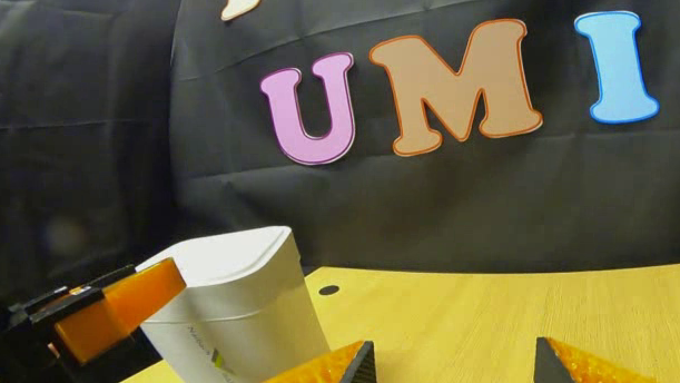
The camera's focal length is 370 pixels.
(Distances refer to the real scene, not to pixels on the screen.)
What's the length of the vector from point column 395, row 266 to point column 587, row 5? 81.0 cm
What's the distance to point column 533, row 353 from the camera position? 40.7 cm
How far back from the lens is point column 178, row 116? 114.8 cm
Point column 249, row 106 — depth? 98.0 cm
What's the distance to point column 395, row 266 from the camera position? 85.6 cm
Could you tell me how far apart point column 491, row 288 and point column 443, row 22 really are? 63.9 cm
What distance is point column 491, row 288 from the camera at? 62.8 cm
